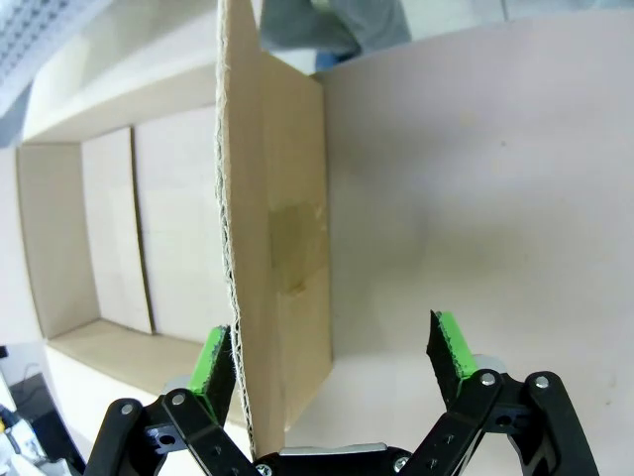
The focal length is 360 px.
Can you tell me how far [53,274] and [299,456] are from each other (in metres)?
0.374

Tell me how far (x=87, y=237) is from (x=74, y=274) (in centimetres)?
4.5

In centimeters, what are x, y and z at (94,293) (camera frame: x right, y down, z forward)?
(-25.6, 5.2, 37.3)

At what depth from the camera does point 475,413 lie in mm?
81

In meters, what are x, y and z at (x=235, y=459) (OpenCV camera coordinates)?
(-0.018, 0.049, 0.074)

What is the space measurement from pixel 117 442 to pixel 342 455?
0.060 m

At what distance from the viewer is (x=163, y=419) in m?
0.093

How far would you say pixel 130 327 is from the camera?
357 mm

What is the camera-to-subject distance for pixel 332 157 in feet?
0.887

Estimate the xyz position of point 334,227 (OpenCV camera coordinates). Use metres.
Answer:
(0.018, -0.017, 0.277)

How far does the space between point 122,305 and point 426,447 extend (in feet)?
1.207

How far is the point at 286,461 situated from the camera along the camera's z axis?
83 millimetres

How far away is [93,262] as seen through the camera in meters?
0.369

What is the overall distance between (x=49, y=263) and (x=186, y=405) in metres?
0.341

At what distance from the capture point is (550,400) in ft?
0.259

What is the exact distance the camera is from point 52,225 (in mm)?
325

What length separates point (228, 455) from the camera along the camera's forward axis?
0.075 meters

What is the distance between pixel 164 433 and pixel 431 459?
7.4 cm
